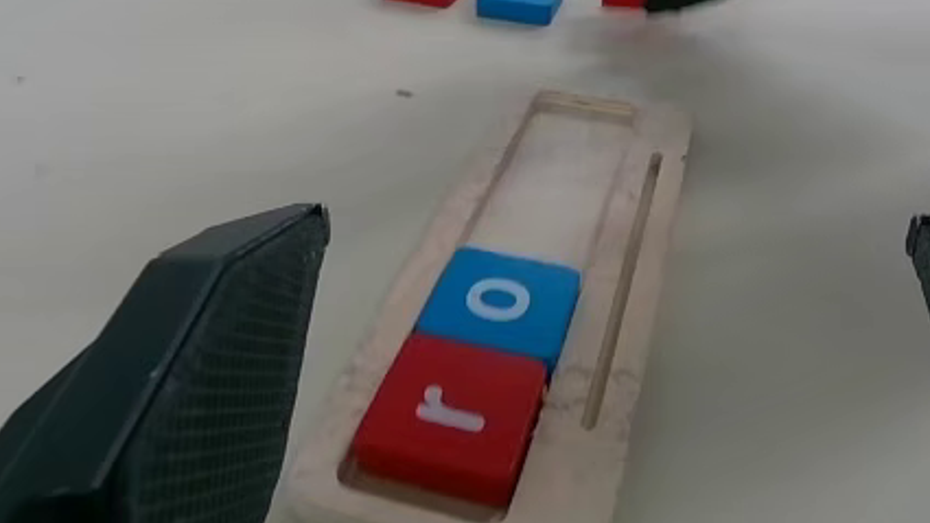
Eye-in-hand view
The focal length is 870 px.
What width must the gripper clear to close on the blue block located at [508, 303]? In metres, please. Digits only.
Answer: 0.033
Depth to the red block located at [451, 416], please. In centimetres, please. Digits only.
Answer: 17.3
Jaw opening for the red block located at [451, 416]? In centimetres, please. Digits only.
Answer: 3.2
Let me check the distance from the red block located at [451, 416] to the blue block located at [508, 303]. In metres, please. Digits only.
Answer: 0.036
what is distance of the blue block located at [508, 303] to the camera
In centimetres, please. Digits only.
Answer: 20.2
